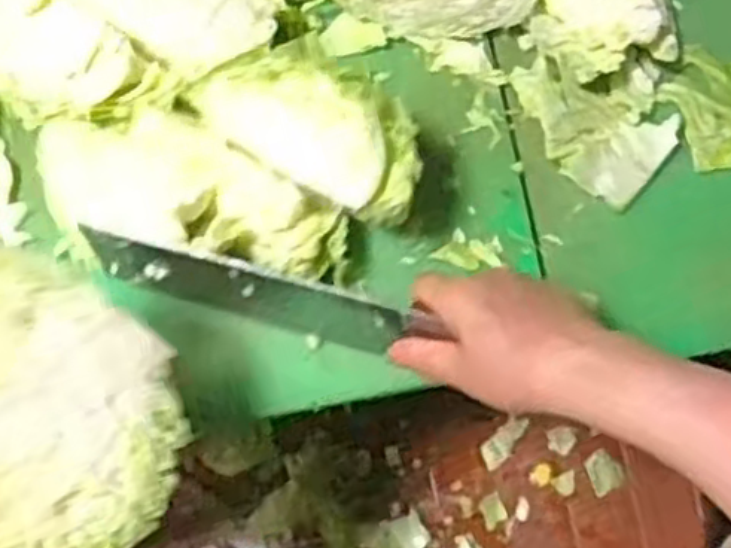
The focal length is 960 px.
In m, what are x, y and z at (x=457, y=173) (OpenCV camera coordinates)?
(0.064, -0.070, 0.667)

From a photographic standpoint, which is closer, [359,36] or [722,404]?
[722,404]

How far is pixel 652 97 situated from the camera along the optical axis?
2.181 ft

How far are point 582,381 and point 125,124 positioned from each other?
356 millimetres

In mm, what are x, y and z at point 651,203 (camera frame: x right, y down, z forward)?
(198, -48, 650)

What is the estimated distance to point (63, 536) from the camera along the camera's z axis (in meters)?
0.508

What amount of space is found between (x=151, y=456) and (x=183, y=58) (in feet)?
0.892

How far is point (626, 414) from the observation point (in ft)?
1.488

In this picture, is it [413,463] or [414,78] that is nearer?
[414,78]

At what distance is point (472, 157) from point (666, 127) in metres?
0.138

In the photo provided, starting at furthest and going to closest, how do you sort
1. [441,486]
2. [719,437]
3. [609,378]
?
1. [441,486]
2. [609,378]
3. [719,437]

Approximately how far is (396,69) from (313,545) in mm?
447

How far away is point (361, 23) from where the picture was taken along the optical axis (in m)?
0.701

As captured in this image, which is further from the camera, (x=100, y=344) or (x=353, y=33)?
(x=353, y=33)

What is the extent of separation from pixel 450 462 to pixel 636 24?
0.458 m

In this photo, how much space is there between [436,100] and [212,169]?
17.3cm

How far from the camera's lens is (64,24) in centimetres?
66.0

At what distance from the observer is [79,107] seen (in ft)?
2.151

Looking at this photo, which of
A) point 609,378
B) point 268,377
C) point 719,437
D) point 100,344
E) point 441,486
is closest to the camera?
point 719,437

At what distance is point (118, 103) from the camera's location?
65.2cm

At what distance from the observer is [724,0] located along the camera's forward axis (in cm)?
71.3

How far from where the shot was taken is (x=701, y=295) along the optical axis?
0.639 m

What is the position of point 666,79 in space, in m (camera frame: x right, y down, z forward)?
(0.219, -0.141, 0.673)
